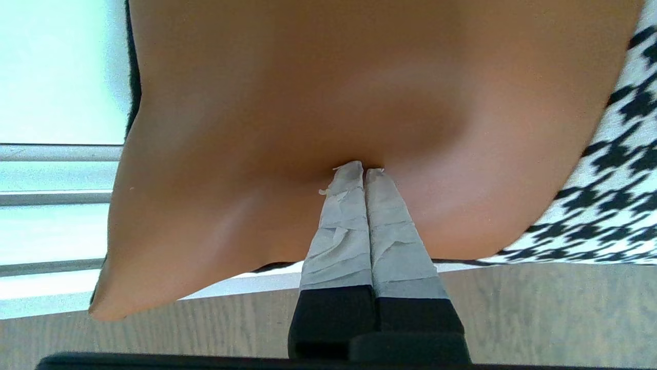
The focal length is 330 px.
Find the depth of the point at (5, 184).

It's 20.4 centimetres away.

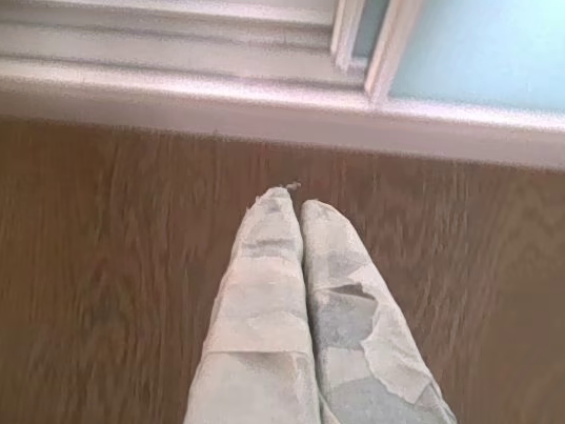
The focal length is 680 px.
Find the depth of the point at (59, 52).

It's 70.1 centimetres away.

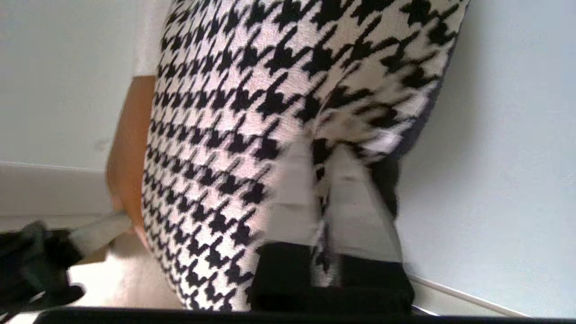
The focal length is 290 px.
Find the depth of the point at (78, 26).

It's 48.3 centimetres away.

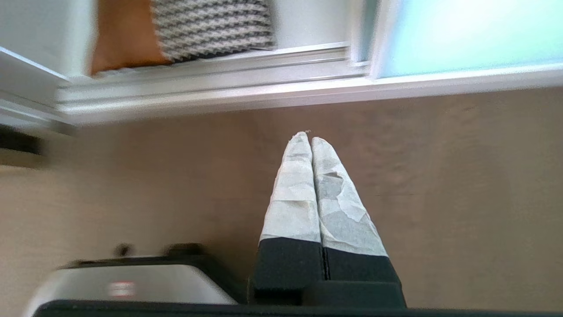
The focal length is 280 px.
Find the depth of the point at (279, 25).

It's 65.7 centimetres away.

